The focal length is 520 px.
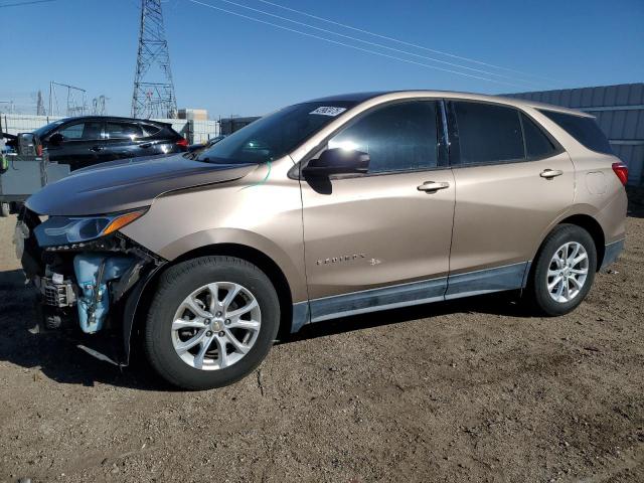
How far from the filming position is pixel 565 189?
4.12 metres

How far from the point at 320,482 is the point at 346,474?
131mm

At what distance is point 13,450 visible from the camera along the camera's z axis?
247cm

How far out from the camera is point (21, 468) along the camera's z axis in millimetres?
2348

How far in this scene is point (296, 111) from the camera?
13.0 ft

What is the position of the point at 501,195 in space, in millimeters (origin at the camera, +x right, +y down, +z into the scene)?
(1333, -340, 3826)

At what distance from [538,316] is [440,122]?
1910 mm

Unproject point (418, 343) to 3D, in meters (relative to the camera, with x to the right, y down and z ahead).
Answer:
(0.70, 0.75, 3.77)

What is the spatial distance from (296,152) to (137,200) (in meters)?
1.00

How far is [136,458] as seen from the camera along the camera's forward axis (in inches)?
96.0

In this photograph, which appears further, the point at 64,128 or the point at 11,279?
the point at 64,128

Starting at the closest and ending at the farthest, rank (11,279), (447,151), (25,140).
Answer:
(447,151), (11,279), (25,140)

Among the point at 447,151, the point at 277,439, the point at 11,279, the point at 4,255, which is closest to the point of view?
the point at 277,439

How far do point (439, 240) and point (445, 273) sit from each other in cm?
26

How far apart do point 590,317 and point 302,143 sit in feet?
9.73

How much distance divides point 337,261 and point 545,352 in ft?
5.57

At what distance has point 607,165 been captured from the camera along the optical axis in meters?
4.42

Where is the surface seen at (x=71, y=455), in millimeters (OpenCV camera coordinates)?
(-1191, 1018, 2455)

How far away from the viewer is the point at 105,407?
9.43 ft

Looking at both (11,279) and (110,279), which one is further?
(11,279)

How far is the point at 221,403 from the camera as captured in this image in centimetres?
294

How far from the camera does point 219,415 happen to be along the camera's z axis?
2.81 m
